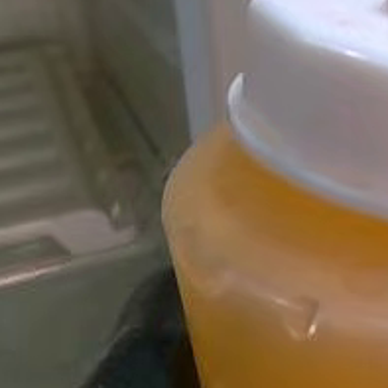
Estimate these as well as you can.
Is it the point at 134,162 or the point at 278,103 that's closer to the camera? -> The point at 278,103.
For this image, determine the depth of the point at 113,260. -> Approximately 424 millimetres.
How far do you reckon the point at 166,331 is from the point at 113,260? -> Approximately 357 millimetres.
